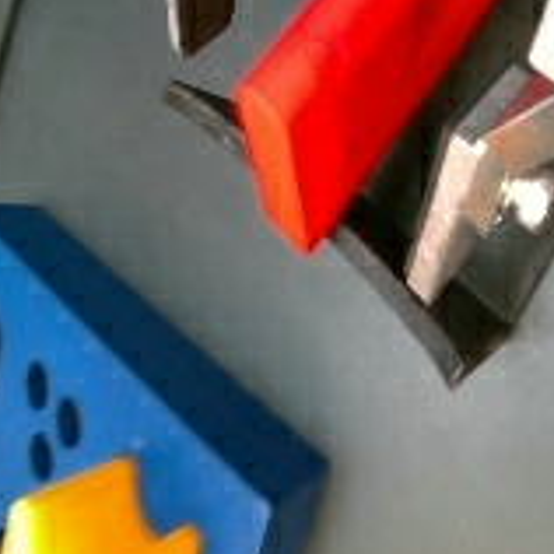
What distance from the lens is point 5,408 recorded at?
28.7 centimetres

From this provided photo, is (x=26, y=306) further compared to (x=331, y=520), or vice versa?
(x=26, y=306)

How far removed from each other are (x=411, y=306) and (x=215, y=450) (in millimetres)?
97

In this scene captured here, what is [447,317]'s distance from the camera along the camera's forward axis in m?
0.162

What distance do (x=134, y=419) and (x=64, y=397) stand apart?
0.051m

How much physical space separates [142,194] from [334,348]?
0.129 metres

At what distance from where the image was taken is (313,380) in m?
0.247

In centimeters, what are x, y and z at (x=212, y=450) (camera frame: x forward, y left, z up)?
(21.7, 2.5, -5.1)

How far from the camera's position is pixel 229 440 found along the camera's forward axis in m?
0.228

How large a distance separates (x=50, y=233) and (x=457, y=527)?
24.8 cm

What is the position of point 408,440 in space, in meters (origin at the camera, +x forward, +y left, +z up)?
(0.224, -0.053, -0.049)

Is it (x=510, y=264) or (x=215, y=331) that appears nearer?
(x=510, y=264)

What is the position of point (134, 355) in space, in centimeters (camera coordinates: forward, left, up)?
(25.0, 6.5, -2.7)

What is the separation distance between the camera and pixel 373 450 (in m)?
0.233

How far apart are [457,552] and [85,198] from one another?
24.3 centimetres

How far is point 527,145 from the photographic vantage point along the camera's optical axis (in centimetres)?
10.2

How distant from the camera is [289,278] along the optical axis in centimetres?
25.2

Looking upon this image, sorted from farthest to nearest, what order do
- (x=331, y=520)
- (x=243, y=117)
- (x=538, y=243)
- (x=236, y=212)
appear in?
1. (x=236, y=212)
2. (x=331, y=520)
3. (x=538, y=243)
4. (x=243, y=117)

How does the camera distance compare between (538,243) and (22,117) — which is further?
(22,117)

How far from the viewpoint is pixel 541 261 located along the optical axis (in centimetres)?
19.0

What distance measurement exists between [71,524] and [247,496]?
0.222 ft

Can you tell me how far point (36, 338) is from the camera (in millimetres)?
272

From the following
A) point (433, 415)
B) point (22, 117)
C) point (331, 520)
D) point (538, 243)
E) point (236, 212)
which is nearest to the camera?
point (538, 243)
